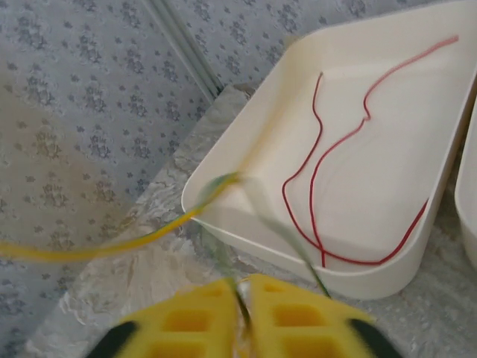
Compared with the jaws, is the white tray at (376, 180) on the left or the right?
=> Right, as far as I can tell.
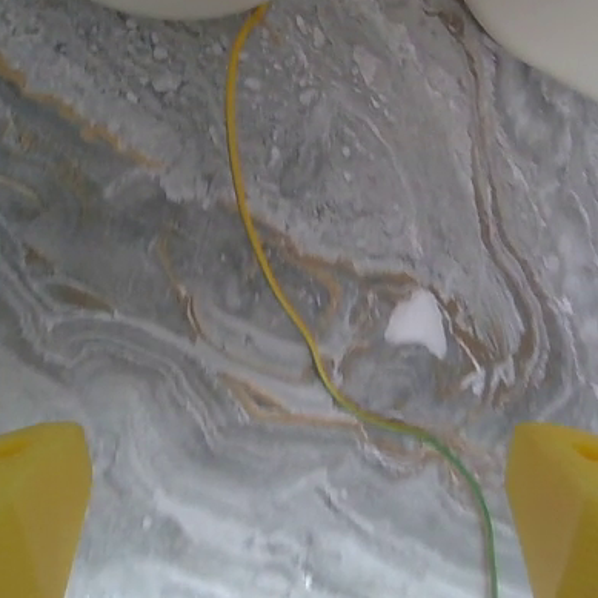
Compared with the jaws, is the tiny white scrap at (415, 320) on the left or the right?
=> Right, as far as I can tell.
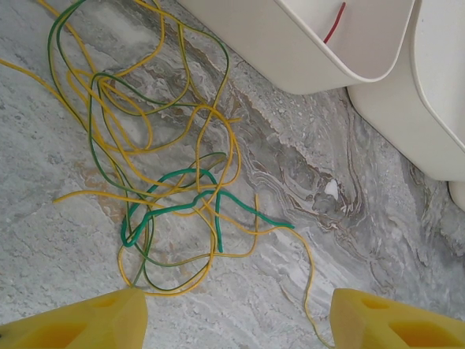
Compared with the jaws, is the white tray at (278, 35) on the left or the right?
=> Right, as far as I can tell.
